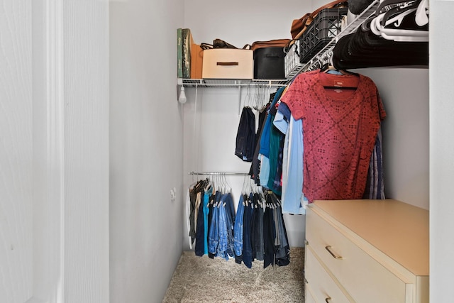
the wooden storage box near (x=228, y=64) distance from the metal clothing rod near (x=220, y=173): 85.9 centimeters
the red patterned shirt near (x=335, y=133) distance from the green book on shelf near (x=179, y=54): 119.2 centimeters
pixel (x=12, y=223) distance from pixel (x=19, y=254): 6.0 centimeters
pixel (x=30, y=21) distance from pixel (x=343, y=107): 127.1 centimeters
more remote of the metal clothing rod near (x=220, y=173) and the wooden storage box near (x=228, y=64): the metal clothing rod
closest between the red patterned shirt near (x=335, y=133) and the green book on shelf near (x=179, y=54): the red patterned shirt
